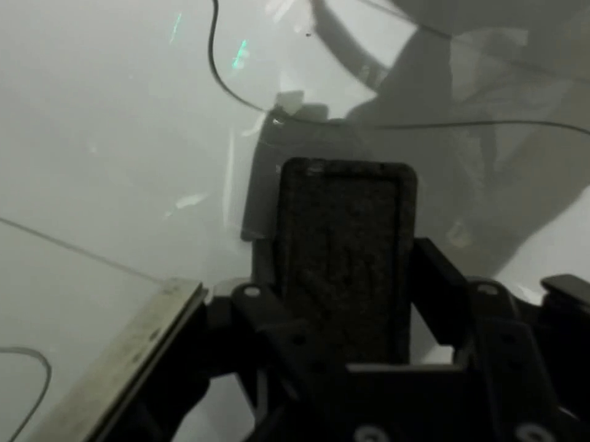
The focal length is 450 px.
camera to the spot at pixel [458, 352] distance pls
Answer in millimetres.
122 millimetres
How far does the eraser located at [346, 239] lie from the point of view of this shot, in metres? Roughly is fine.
0.17 metres
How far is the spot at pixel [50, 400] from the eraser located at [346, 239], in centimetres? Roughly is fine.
15 centimetres
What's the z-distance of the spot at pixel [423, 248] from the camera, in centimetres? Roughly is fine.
16 centimetres
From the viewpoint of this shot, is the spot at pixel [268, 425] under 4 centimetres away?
Nope
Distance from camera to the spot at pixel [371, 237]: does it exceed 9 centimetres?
Yep
